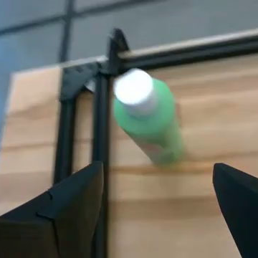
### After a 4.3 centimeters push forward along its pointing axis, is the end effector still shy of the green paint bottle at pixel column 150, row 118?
yes

